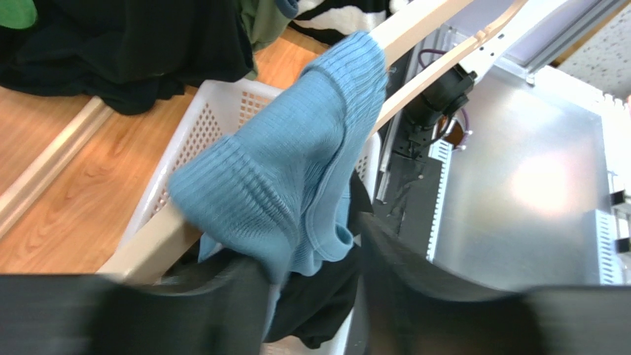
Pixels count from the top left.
estimated depth of pixel column 336, row 324	34.7 centimetres
depth at pixel column 570, row 21	65.8 centimetres
direct distance pixel column 391, row 26–pixel column 305, row 18	56.1 centimetres
range to pixel column 190, row 93	54.7 centimetres
nearer to lens (pixel column 305, row 18 / pixel column 153, row 138)	Pixel column 153, row 138
depth of pixel column 391, row 26	10.2 centimetres
depth of pixel column 114, row 202	45.2 centimetres
